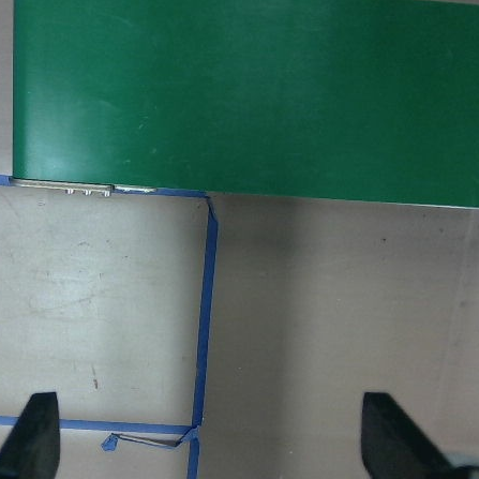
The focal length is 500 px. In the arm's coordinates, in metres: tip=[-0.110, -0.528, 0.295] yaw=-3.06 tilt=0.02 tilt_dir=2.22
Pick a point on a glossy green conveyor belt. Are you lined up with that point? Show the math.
Glossy green conveyor belt: pixel (153, 83)
Where the gripper would land: (187, 241)
Gap right in the picture ~ -0.025 m
Gap up in the picture ~ 0.134 m
Picture right, in the arm's axes = (cos(yaw), sin(yaw)) = (cos(-3.06), sin(-3.06)) = (-0.997, -0.082)
Picture up, in the arm's axes = (-sin(yaw), cos(yaw)) = (0.082, -0.997)
Move = gap right * picture right + gap up * picture up = -0.025 * (-0.997, -0.082) + 0.134 * (0.082, -0.997) = (0.036, -0.132) m
Target = tip + move = (-0.110, -0.528) + (0.036, -0.132) = (-0.074, -0.660) m
Length of the move = sqrt(0.036**2 + (-0.132)**2) = 0.137 m
Lined up (within 0.02 m)? 0.137 >= 0.02, so no
